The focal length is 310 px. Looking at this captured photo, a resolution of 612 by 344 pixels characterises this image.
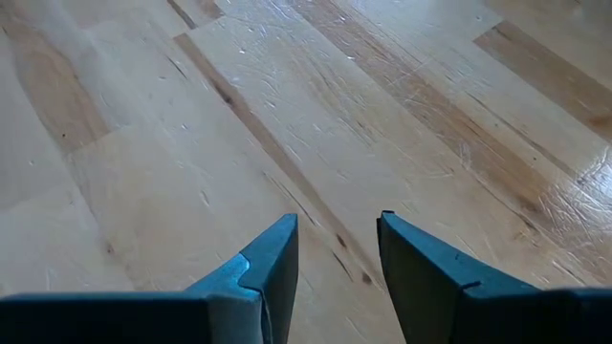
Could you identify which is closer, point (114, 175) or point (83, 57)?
point (114, 175)

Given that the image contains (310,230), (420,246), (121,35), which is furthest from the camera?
(121,35)

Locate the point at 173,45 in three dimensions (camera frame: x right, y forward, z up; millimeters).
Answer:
(-93, 207, 86)

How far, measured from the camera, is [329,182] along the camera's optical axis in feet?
0.560

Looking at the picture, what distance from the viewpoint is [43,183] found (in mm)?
159

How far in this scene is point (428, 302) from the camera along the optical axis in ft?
0.228

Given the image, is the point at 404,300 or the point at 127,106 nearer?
the point at 404,300

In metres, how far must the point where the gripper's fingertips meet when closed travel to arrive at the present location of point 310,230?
0.051

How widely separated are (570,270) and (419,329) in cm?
13.5

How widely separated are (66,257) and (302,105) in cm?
14.5

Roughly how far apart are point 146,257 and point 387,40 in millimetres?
204

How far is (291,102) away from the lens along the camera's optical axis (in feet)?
0.632

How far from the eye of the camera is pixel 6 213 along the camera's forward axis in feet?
0.497

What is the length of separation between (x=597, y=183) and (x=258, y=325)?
0.718 ft

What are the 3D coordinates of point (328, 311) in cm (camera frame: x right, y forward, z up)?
(0.8, 14.2, -6.4)

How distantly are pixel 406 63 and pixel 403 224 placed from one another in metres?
0.155

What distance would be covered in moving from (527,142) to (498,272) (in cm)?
16.3

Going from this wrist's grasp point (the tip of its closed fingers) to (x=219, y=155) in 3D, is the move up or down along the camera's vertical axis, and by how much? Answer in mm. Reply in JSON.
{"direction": "up", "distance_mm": 29}

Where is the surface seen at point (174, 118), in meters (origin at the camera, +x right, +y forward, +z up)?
(-0.081, 0.182, 0.032)

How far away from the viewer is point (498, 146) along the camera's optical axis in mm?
188

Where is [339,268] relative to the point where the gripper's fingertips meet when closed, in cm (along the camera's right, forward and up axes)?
(0.3, 4.1, -2.8)

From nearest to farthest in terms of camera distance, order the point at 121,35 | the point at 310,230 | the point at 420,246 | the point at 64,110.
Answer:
the point at 420,246
the point at 310,230
the point at 64,110
the point at 121,35

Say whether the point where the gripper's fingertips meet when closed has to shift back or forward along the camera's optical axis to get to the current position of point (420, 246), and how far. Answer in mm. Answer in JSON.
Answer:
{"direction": "back", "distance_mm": 32}

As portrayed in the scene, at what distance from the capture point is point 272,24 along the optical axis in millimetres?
222

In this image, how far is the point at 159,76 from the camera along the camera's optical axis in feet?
0.639

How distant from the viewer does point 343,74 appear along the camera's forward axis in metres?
0.206
